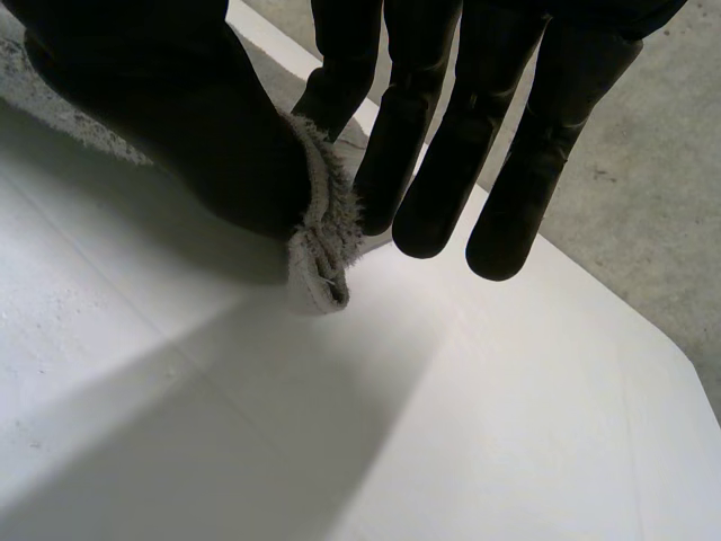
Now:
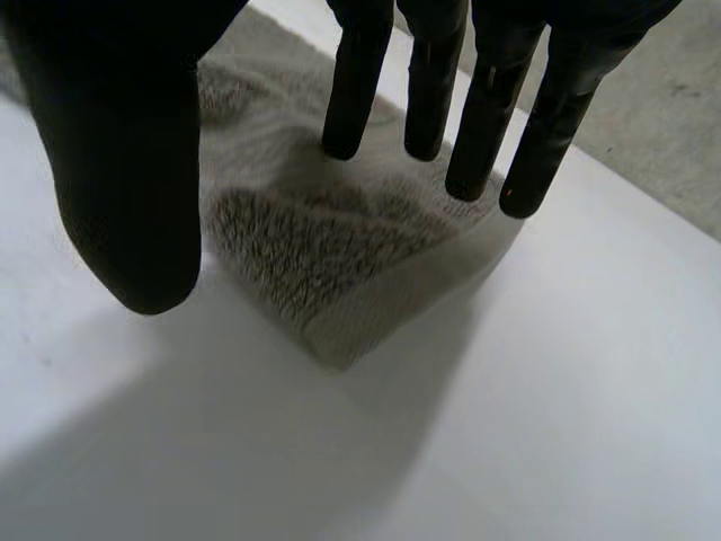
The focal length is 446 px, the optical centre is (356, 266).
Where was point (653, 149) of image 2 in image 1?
[579, 222]
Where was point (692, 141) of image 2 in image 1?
[610, 218]
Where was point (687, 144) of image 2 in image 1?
[606, 221]
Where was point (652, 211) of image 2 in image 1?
[575, 278]
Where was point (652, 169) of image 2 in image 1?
[578, 239]
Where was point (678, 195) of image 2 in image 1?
[599, 263]
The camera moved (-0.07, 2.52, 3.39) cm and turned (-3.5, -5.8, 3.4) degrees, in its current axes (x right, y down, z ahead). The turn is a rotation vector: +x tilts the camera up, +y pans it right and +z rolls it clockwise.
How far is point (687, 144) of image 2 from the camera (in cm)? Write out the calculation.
Same point in image 1: (606, 221)
Lens distortion: small
With the camera's turn undone = (606, 221) rotated by (3.5, 5.8, -3.4) degrees = (668, 172)
Parallax in y = 172 - 144 = 28 px
Pixels from centre = 172 - 266 = -94 px
Depth = (focal length * move down - pixels from centre * move ahead) / parallax = (446 * 2.52 - (-94) * 3.39) / 28 = (1123.92 - (-318.66)) / 28 = 1442.58 / 28 = 51.5 cm
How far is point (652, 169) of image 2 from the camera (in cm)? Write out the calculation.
Same point in image 1: (578, 239)
Lens distortion: small
With the camera's turn undone = (578, 239) rotated by (3.5, 5.8, -3.4) degrees = (636, 194)
Parallax in y = 194 - 169 = 25 px
Pixels from centre = 194 - 266 = -72 px
Depth = (focal length * move down - pixels from centre * move ahead) / parallax = (446 * 2.52 - (-72) * 3.39) / 25 = (1123.92 - (-244.08)) / 25 = 1368 / 25 = 54.7 cm
